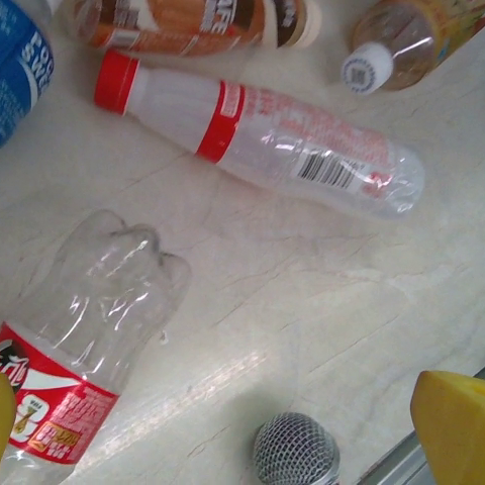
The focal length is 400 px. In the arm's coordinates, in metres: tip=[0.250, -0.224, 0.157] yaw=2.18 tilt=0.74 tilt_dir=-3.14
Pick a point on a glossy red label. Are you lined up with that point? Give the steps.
Glossy red label: pixel (64, 409)
Spot straight below the gripper: (93, 339)
Gap right in the picture ~ -0.022 m
Gap up in the picture ~ -0.020 m
Picture right, in the arm's axes = (cos(yaw), sin(yaw)) = (cos(2.18), sin(2.18)) = (-0.572, 0.820)
Picture up, in the arm's axes = (-sin(yaw), cos(yaw)) = (-0.820, -0.572)
Move = gap right * picture right + gap up * picture up = -0.022 * (-0.572, 0.820) + (-0.020) * (-0.820, -0.572) = (0.029, -0.007) m
New position = tip + move = (0.250, -0.224) + (0.029, -0.007) = (0.279, -0.231) m
Length of the move = sqrt(0.029**2 + (-0.007)**2) = 0.030 m
Lined up (within 0.02 m)? 0.030 >= 0.02, so no
